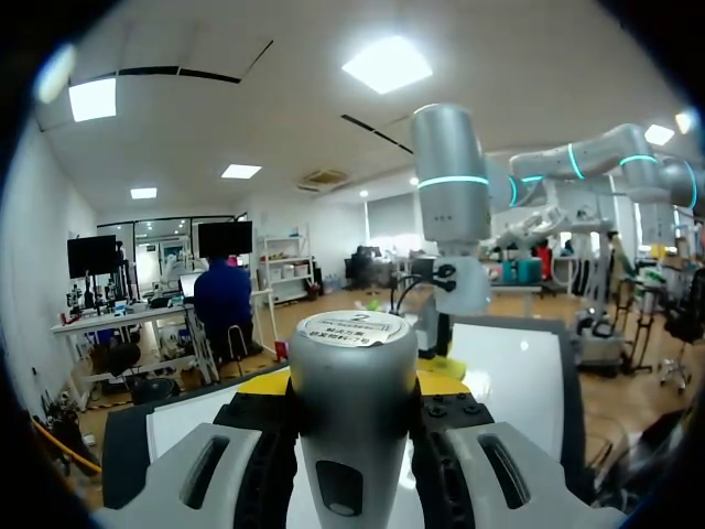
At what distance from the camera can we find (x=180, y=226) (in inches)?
175.09

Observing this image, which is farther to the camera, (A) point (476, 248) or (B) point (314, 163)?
(B) point (314, 163)

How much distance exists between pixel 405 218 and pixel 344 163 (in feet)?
7.865

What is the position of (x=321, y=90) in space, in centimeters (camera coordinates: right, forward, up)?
(-36.0, 173.3, 176.5)

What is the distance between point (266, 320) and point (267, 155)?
278.3 centimetres

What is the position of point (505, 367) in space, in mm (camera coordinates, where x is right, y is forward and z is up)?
(330, 419, -213)

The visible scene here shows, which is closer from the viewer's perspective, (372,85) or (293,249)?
(372,85)

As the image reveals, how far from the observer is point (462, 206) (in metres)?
0.249

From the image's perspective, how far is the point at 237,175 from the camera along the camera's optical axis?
3519mm

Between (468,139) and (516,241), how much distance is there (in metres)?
1.595

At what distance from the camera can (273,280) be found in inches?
186.29

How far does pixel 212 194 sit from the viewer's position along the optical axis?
13.953 feet

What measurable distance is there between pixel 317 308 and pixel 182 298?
3.008 meters

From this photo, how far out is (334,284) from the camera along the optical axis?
590.4cm

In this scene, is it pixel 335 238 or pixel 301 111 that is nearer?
pixel 301 111

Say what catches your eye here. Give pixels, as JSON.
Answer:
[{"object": "grey round metal probe", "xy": [355, 336]}]

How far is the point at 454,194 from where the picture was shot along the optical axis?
0.248 metres

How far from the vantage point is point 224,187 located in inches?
159.25
